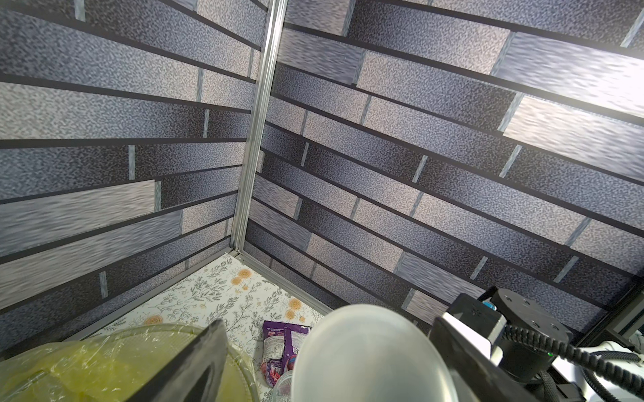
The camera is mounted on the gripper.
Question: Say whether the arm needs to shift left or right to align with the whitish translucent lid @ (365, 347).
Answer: Right.

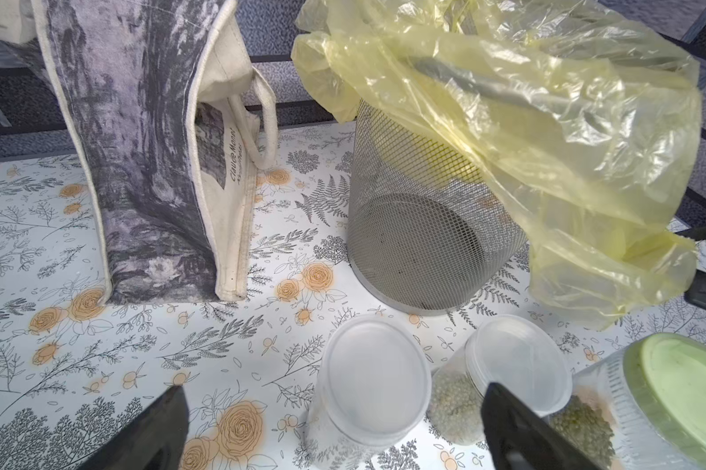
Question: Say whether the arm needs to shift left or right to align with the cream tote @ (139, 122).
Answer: Left.

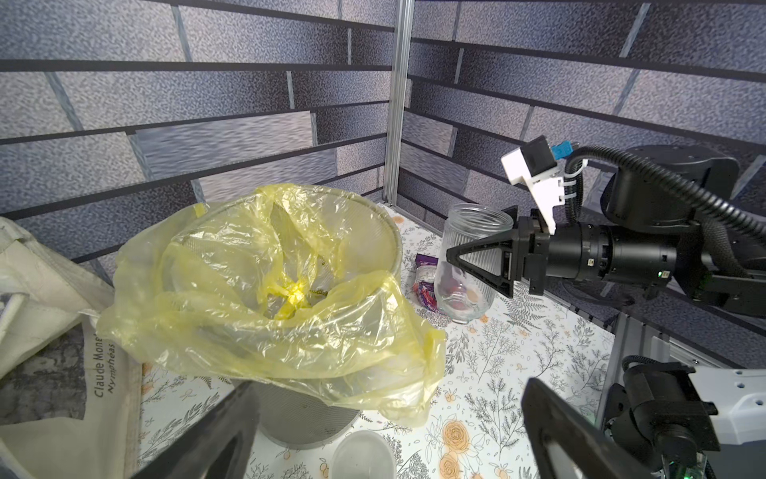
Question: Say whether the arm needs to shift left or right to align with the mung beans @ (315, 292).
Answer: Left.

